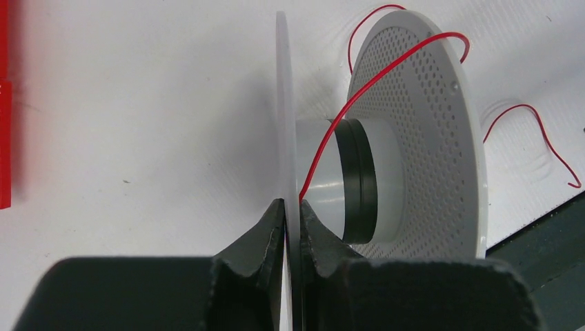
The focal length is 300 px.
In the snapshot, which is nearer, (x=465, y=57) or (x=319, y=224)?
(x=319, y=224)

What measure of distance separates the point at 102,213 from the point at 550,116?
1.546 ft

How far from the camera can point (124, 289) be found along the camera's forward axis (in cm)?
3.0

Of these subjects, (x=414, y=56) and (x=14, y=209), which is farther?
(x=14, y=209)

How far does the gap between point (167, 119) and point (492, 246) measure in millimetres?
364

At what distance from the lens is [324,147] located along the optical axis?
0.15 metres

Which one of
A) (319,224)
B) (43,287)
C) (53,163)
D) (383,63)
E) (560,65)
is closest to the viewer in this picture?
(43,287)

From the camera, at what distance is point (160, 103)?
298mm

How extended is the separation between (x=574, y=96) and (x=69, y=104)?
1.653 ft

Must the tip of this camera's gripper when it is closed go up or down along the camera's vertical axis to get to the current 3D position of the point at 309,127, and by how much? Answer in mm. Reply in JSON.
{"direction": "up", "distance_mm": 43}

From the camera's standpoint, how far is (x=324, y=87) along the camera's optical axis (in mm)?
291

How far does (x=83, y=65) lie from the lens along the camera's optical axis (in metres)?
0.29

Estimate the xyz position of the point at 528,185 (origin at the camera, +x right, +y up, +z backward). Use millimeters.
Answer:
(241, -13, -297)

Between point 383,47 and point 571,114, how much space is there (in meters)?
0.25

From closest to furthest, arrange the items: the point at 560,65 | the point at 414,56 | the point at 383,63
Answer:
the point at 414,56, the point at 383,63, the point at 560,65

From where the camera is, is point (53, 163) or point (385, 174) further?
point (53, 163)

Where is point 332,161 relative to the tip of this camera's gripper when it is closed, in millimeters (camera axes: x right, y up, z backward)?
(22, 24, -6)

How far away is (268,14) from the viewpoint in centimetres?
28.2

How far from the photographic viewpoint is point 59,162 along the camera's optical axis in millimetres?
309

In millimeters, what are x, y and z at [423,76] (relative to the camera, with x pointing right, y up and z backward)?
(59, 43, -131)

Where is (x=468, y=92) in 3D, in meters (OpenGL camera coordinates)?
(0.063, 0.029, -0.105)

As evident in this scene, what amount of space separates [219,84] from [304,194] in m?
0.19

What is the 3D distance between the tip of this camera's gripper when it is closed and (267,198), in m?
0.16

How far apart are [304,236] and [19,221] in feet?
1.24

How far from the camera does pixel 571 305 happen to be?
1.032ft

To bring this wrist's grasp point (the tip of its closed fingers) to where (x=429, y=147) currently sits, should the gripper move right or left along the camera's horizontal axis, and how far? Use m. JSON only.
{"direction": "right", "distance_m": 0.062}

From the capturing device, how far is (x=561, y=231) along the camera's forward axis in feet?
1.00
